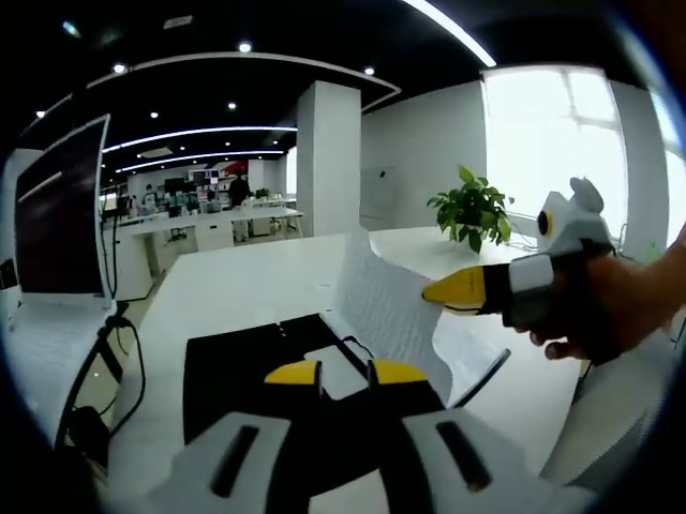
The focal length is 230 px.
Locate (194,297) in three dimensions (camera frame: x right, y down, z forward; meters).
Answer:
(-0.392, 0.104, 0.486)

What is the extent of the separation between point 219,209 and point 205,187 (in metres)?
1.00

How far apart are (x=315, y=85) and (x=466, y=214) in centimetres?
278.9

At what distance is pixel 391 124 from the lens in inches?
127.26

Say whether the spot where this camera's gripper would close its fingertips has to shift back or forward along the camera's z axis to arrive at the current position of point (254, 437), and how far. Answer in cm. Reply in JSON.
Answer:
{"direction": "back", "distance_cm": 7.0}

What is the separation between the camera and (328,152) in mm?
2754

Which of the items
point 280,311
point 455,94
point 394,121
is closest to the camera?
point 280,311

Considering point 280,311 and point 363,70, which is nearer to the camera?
point 280,311

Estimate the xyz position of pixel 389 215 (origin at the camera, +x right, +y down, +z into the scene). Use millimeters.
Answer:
(701, -659, 3495)

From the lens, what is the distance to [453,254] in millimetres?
888

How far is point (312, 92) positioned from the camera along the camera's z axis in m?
2.48

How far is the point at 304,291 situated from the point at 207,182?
16.095 ft

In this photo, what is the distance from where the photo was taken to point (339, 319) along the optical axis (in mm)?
411

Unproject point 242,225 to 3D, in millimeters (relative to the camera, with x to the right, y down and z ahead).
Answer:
(-2151, -668, 4360)

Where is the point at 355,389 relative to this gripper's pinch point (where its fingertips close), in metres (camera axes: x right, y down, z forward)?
(0.009, 0.113, 0.141)

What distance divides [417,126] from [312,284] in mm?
3201

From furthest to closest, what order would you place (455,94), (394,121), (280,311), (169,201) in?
(169,201) → (394,121) → (455,94) → (280,311)

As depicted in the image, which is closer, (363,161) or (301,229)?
(301,229)

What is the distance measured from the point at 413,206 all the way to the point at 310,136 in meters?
1.74

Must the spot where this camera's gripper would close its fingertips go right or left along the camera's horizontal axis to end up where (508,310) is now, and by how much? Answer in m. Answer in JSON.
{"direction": "right", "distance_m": 0.110}

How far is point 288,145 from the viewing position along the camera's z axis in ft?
19.10

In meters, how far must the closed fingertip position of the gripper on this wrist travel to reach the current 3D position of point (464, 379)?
0.23

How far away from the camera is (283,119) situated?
4359 millimetres

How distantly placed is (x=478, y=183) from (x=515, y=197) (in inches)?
63.92

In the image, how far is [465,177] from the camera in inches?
35.19

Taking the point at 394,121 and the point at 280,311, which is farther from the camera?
the point at 394,121

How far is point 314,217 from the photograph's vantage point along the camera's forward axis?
2.90 m
